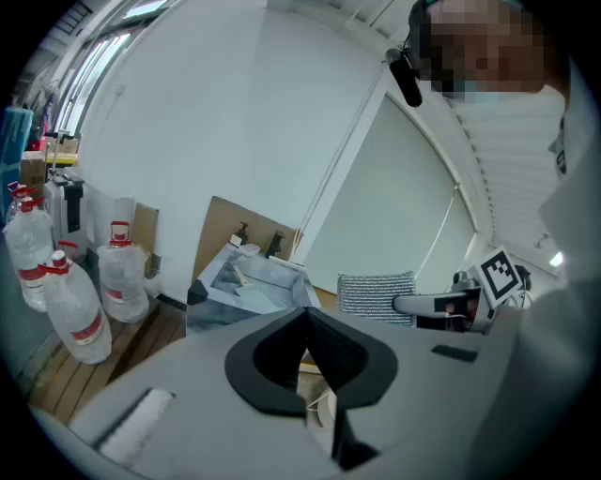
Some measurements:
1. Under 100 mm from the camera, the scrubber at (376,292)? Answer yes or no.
no
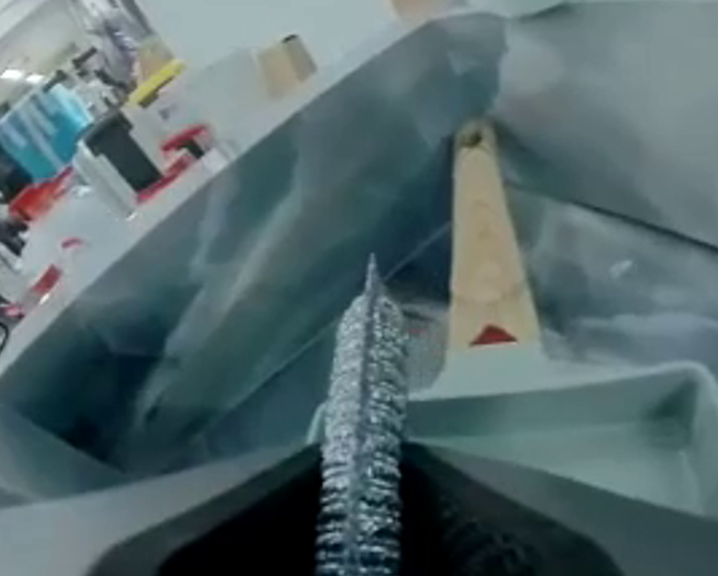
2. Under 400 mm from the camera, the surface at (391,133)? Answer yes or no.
yes
